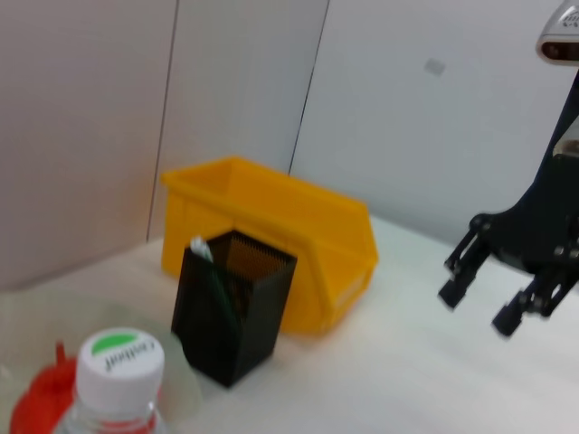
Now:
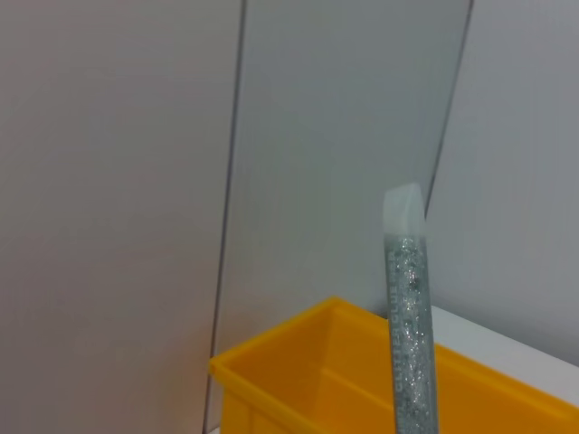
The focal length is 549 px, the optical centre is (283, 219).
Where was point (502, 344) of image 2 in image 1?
hidden
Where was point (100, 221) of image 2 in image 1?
[98, 80]
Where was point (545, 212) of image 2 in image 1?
[379, 121]
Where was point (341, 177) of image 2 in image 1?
[239, 80]
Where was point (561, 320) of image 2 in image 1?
[387, 197]
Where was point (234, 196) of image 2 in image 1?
[171, 79]
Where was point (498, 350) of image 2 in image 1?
hidden
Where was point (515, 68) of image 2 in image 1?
[362, 15]
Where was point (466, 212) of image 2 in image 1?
[328, 121]
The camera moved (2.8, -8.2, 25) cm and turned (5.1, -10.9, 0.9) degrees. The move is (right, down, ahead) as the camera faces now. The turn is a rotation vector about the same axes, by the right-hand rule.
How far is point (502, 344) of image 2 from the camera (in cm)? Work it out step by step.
In image 1: hidden, so can't triangulate
Depth ~ 65.8 cm
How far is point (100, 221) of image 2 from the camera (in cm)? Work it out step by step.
In image 1: (98, 80)
Lens distortion: small
Corrected for the turn = (98, 80) rotated by (-5.1, 10.9, -0.9) degrees = (209, 138)
Parallax in x = 209 - 100 = 109 px
Pixels from centre = 209 - 283 = -74 px
Depth = (focal length * move right - pixels from centre * move ahead) / parallax = (549 * 2.8 - (-74) * 25) / 109 = (1537.2 - (-1850)) / 109 = 3387.2 / 109 = 31.1 cm
